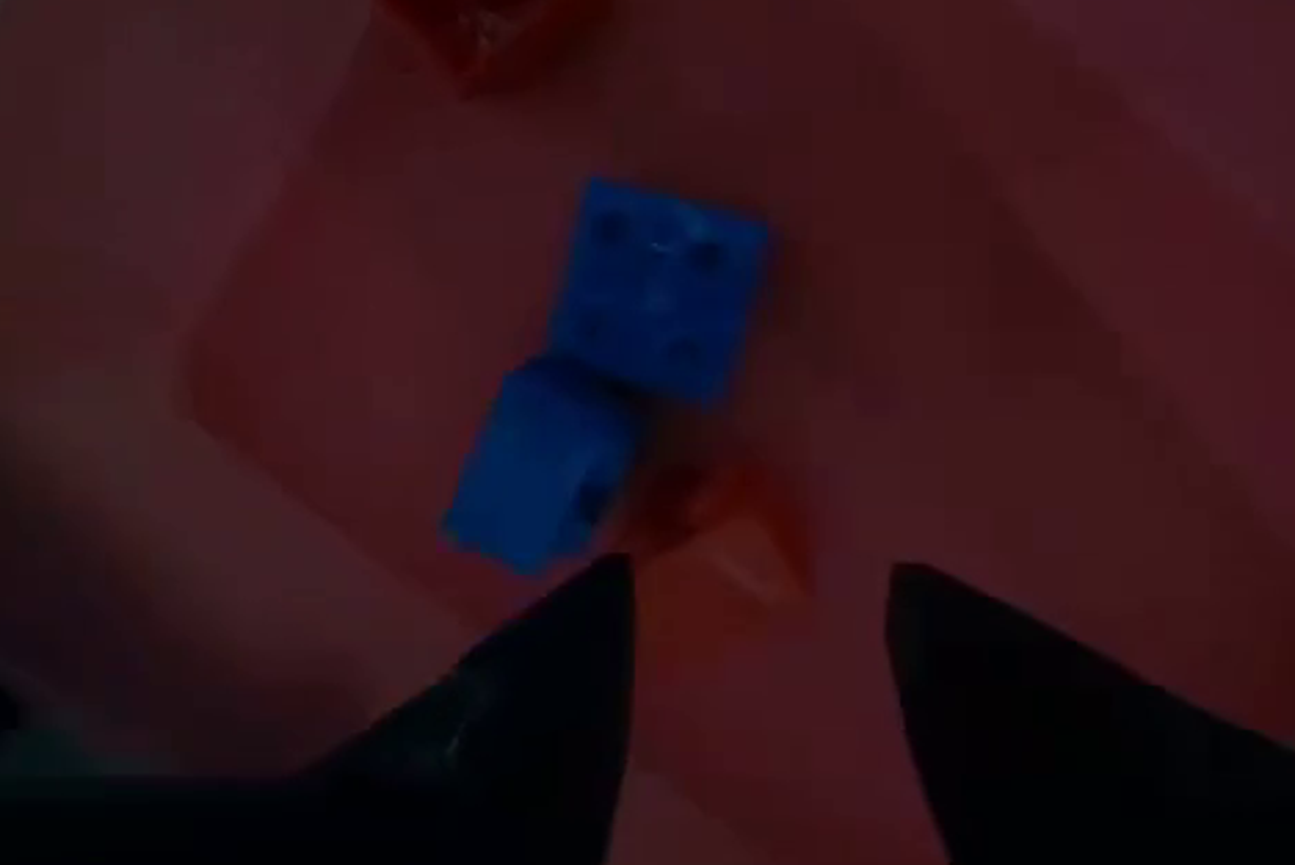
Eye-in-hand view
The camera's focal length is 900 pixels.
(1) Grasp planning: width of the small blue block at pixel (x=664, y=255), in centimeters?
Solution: 3.2 cm.
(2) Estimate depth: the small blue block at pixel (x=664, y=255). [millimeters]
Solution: 150 mm.
